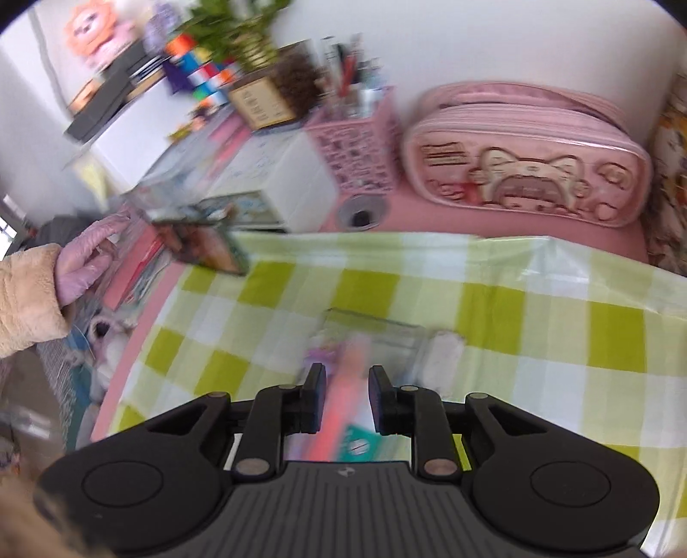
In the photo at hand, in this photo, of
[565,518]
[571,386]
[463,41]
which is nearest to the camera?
[565,518]

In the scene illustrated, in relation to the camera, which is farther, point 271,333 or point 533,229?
point 271,333

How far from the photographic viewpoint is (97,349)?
1.980ft

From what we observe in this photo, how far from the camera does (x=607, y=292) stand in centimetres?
19.0

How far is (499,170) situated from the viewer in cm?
21.8

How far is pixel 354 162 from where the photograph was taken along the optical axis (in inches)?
11.91

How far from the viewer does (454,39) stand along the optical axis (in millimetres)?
200

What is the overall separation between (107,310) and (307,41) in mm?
612

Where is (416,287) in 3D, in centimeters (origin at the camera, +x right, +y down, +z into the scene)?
(5.8, -0.9, 25.9)

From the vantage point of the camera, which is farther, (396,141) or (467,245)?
(396,141)

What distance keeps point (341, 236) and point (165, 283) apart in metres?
0.279

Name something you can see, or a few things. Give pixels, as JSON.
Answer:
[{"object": "box", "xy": [386, 339]}, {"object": "pink highlighter", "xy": [344, 407]}]

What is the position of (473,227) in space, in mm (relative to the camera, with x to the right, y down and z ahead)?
(115, -64, 268)

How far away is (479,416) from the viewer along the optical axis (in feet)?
0.243

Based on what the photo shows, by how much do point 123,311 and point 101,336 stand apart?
0.215 meters

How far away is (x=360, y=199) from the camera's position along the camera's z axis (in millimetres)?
336

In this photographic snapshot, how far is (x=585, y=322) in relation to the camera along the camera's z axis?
190 millimetres

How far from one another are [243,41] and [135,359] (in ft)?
1.257
